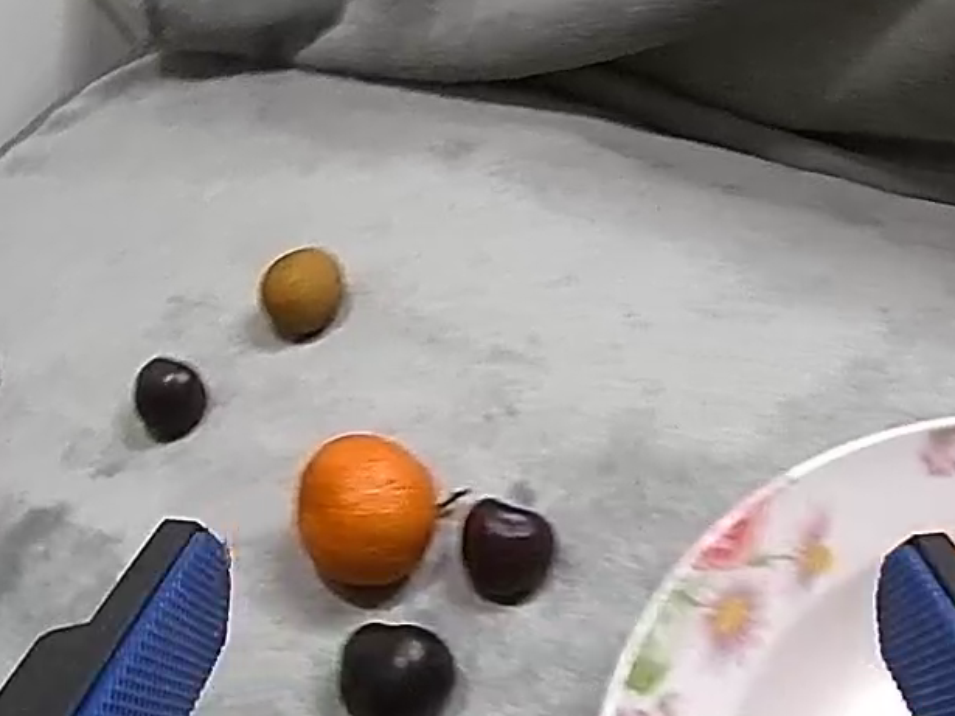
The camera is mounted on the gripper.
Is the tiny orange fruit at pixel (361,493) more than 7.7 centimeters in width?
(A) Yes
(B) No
B

